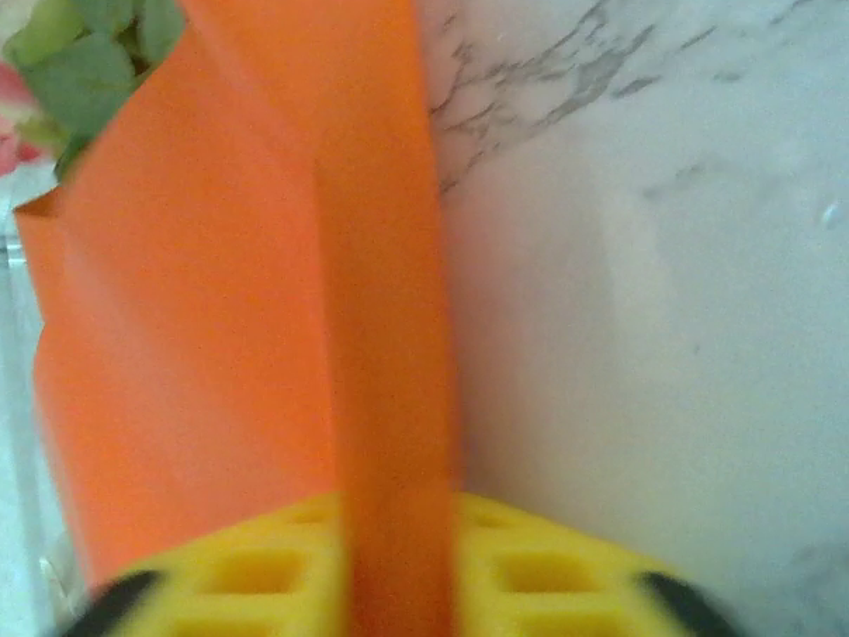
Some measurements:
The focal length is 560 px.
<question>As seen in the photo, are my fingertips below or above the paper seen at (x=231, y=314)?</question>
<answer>below</answer>
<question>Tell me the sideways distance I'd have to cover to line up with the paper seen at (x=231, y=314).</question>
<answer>4.1 centimetres to the left</answer>
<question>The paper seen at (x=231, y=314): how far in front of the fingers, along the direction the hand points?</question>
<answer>5.0 centimetres</answer>
